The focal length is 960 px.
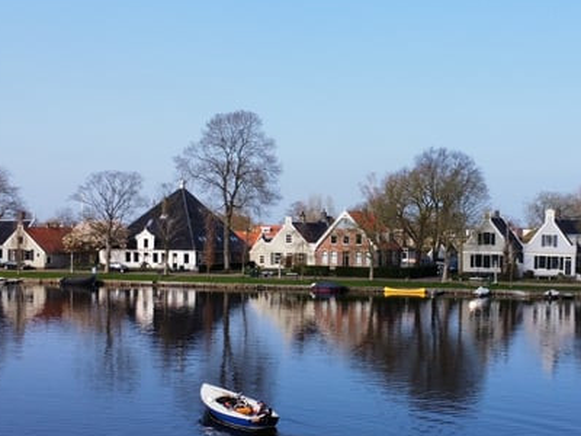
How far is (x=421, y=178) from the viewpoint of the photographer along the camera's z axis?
79056mm

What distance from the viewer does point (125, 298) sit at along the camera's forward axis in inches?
2788

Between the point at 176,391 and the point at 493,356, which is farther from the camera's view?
the point at 493,356

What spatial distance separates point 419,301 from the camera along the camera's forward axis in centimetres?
7012

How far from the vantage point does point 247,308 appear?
63028mm

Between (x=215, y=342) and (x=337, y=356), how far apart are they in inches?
286

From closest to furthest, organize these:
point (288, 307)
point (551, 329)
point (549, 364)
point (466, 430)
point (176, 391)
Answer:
point (466, 430) < point (176, 391) < point (549, 364) < point (551, 329) < point (288, 307)

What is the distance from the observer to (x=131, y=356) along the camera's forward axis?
133ft

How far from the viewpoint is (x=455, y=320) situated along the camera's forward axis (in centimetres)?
5620

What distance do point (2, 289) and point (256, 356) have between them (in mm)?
44314

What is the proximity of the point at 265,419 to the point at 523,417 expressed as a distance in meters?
7.98

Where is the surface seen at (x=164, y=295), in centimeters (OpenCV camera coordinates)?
(-943, 591, 7358)

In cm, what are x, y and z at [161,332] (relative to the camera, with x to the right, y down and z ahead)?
(-647, 580, 4927)

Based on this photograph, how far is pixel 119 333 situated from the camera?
4872 cm

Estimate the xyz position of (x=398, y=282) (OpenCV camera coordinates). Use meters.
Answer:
(8.95, 5.37, 78.75)

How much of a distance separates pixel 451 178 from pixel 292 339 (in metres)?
35.8

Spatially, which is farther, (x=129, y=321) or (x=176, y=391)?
(x=129, y=321)

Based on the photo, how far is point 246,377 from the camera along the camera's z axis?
115ft

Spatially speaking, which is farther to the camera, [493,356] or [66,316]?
[66,316]

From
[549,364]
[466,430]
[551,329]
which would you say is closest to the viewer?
[466,430]

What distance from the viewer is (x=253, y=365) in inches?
1494

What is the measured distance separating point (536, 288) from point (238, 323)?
103 feet

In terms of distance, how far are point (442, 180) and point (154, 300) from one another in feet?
84.2
